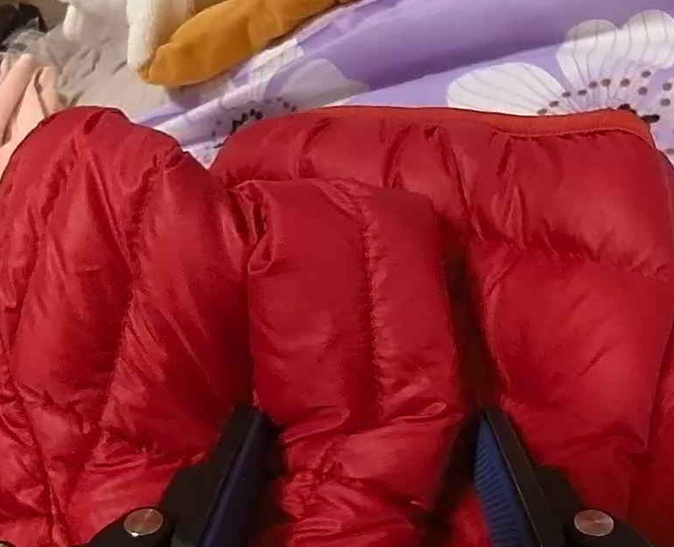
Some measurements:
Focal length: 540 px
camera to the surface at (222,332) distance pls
about 11.7 cm
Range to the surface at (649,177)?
about 11.9 cm
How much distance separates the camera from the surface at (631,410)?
about 9.7 cm
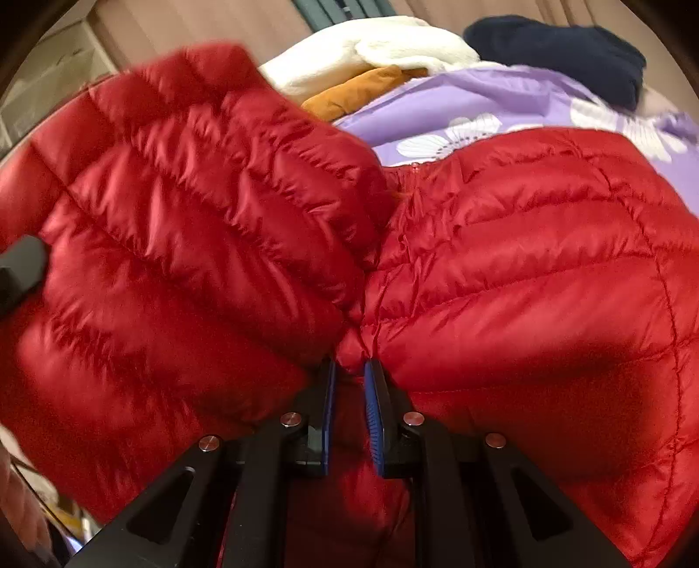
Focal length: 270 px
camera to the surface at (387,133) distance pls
about 37.3 cm
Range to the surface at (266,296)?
about 11.5 cm
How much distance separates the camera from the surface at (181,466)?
about 5.4 cm
